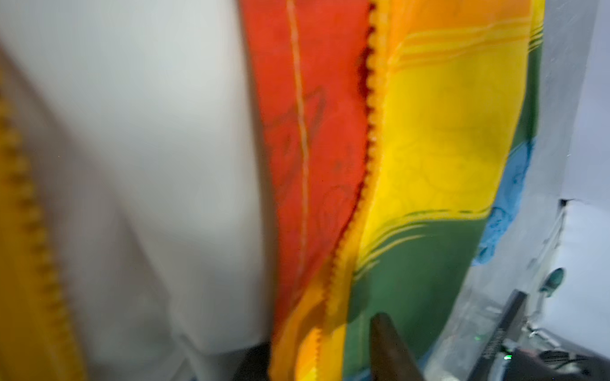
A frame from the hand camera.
<question>the point at <582, 10> further than 0.2 m from cam
(yes/no)</question>
<answer>Yes.</answer>
<question>the point at <414, 346> further than 0.04 m from cam
(yes/no)</question>
<answer>Yes.</answer>
<question>the point at <496, 259> further than 0.44 m from cam
(yes/no)</question>
<answer>No.</answer>
<question>the point at <296, 189> further than 0.05 m from cam
(yes/no)</question>
<answer>Yes.</answer>
<question>the point at <607, 327> further than 0.3 m from cam
(yes/no)</question>
<answer>Yes.</answer>
<question>the point at <482, 17> further than 0.048 m from cam
(yes/no)</question>
<answer>Yes.</answer>
<question>What is the depth value of the point at <570, 41>?</question>
<answer>0.276 m.</answer>
